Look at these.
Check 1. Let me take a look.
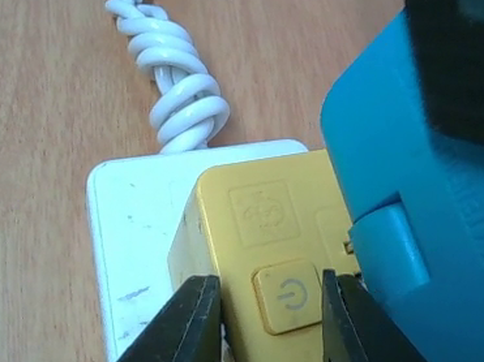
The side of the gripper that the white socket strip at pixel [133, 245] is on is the left.
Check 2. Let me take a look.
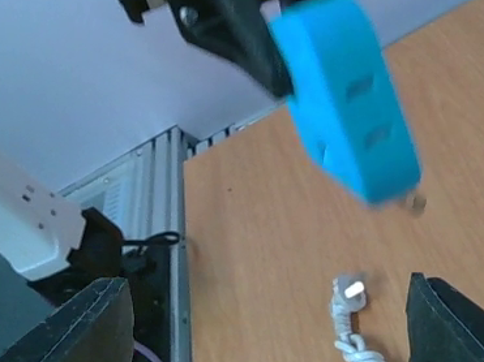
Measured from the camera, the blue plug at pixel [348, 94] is 4.8 inches away.
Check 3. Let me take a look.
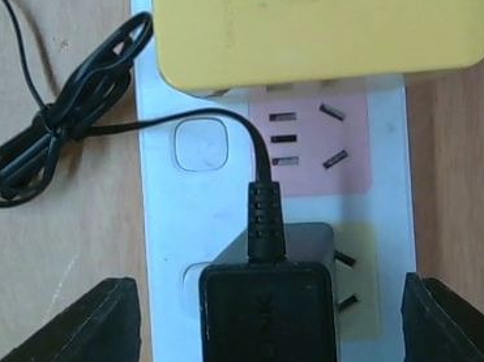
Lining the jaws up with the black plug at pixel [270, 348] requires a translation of 0.0 inches to the right and 0.4 inches down.
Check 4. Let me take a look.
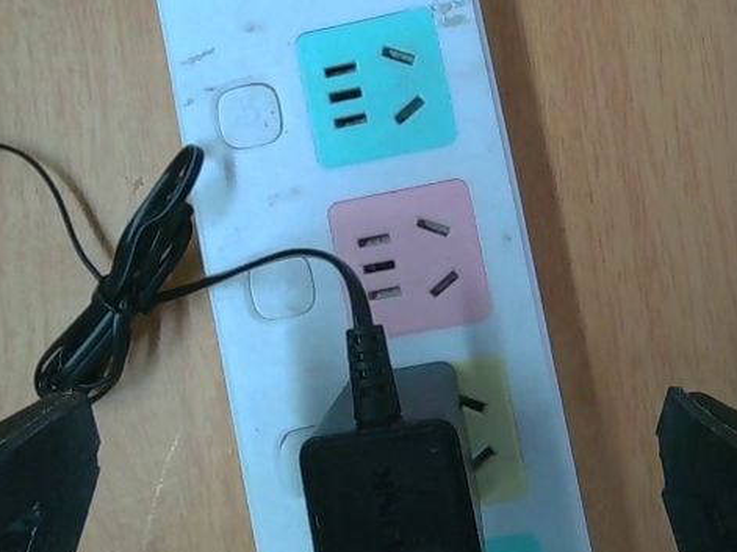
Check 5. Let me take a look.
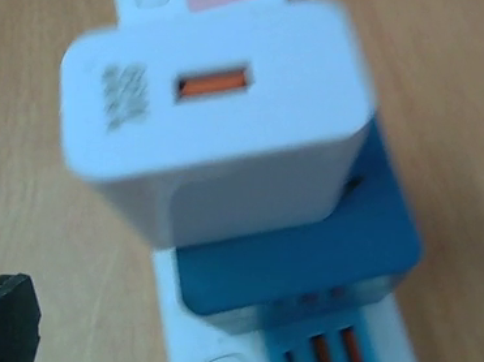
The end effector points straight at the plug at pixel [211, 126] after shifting 0.4 inches to the left and 1.4 inches up.
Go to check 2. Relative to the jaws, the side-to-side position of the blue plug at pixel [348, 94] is 0.7 inches to the right.
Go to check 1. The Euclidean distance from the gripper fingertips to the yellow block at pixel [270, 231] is 0.6 inches.
